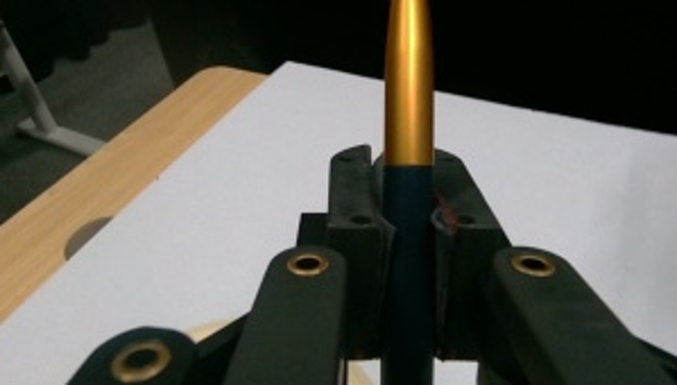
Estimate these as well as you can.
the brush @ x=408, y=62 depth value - 8.5 cm.
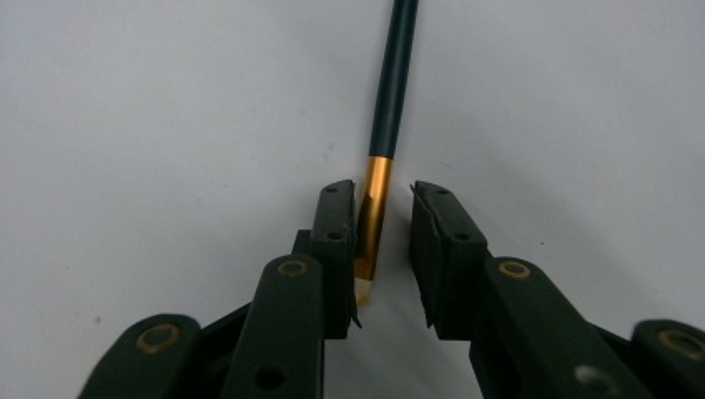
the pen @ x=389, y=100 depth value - 10.9 cm.
